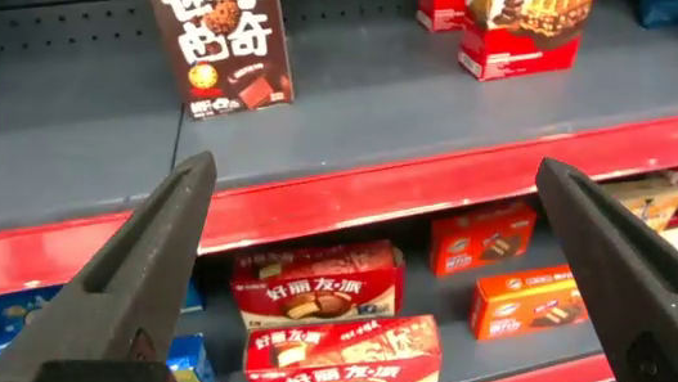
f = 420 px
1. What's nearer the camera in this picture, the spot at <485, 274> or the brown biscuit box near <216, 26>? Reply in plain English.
Between the brown biscuit box near <216, 26> and the spot at <485, 274>, the nearer to the camera turns out to be the brown biscuit box near <216, 26>.
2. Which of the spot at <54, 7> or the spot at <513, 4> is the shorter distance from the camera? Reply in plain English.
Comparing the spot at <54, 7> with the spot at <513, 4>, the nearer to the camera is the spot at <513, 4>.
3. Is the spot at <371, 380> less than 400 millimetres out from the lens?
no
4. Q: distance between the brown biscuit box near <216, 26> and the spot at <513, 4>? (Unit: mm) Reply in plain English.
The vector from the brown biscuit box near <216, 26> to the spot at <513, 4> has a length of 236 millimetres.
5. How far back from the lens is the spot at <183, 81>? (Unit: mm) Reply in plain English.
The photo places the spot at <183, 81> at a depth of 318 millimetres.
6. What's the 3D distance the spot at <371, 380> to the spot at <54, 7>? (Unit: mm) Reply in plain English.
The straight-line distance between the spot at <371, 380> and the spot at <54, 7> is 537 millimetres.
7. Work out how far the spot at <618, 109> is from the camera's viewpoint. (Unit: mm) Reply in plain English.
From the viewpoint of this photo, the spot at <618, 109> is 315 millimetres away.
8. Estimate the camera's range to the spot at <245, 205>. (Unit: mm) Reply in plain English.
The spot at <245, 205> sits 274 millimetres from the camera.
